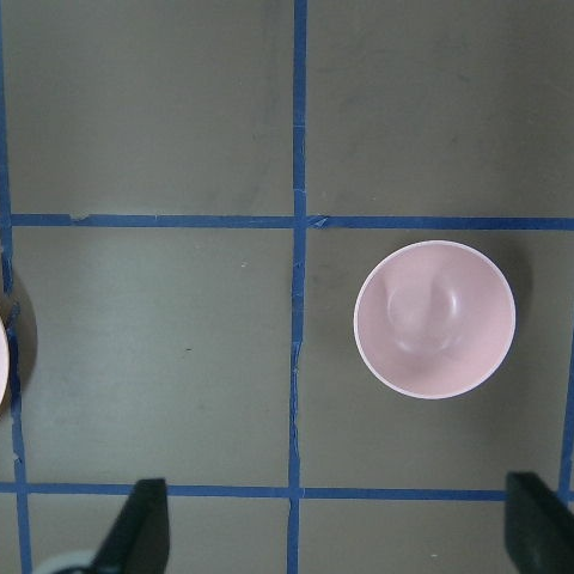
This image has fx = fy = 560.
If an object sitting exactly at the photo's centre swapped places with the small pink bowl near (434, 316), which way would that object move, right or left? right
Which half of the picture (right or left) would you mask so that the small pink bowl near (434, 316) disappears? right
